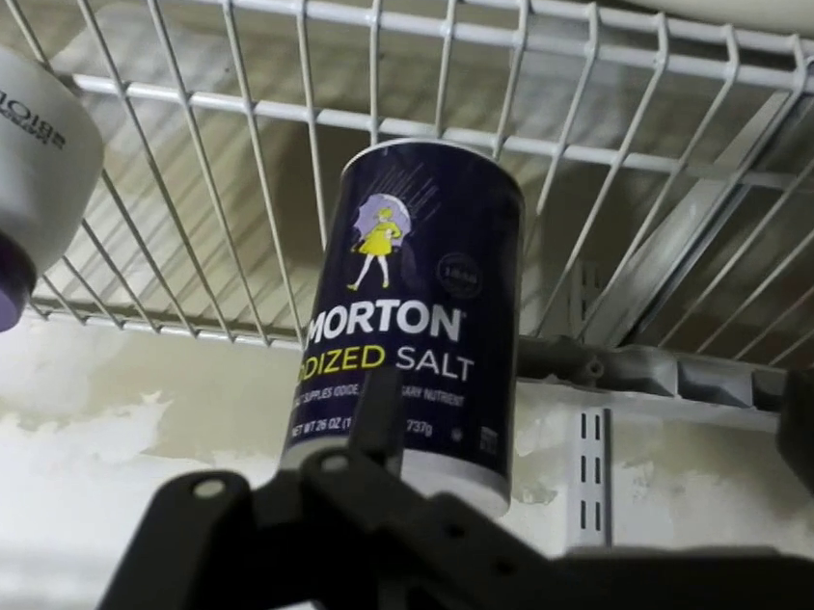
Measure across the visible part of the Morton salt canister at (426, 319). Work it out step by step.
Actual span ≈ 7.7 cm
Edge pixels: (316, 298), (516, 337)
Apparent span = √((516 − 316)² + (337 − 298)²) = 204 px
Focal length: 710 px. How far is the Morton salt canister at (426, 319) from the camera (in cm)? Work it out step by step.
Distance from the camera = focal length × actual span / apparent span = 710 × 7.7 / 204 = 26.8 cm
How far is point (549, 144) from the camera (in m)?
0.288
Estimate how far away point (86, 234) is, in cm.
38.8
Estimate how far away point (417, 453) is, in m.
0.224
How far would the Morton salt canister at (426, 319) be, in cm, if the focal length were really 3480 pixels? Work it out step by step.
Distance from the camera = focal length × actual span / apparent span = 3480 × 7.7 / 204 = 131.4 cm
